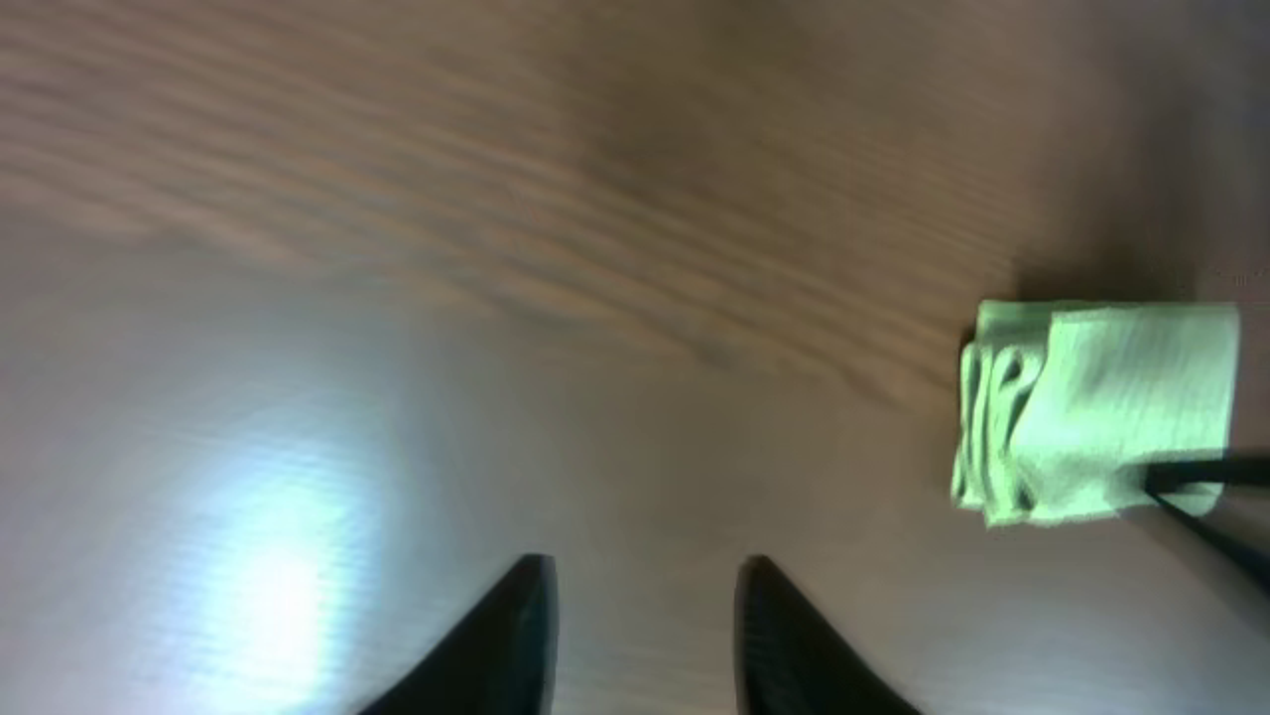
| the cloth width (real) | 0.139 m |
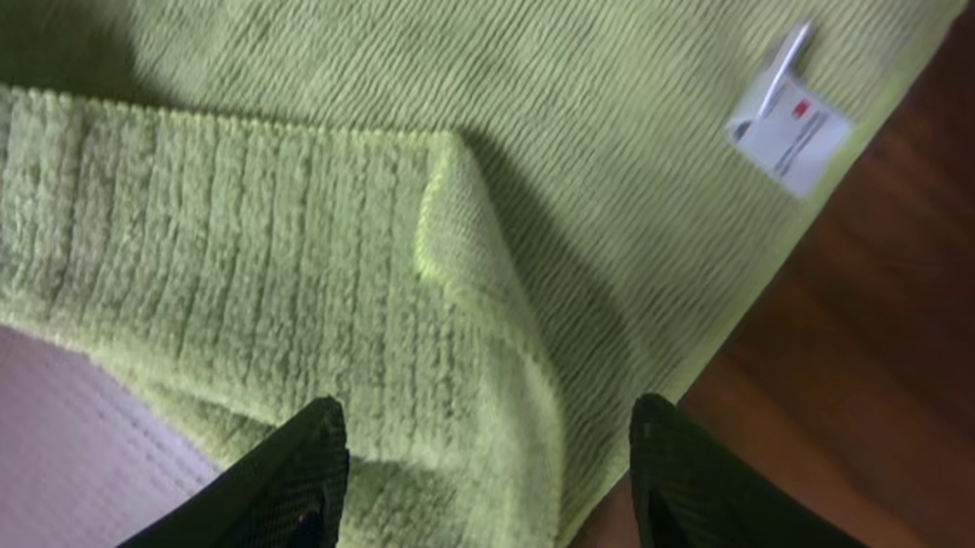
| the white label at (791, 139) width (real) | 0.020 m |
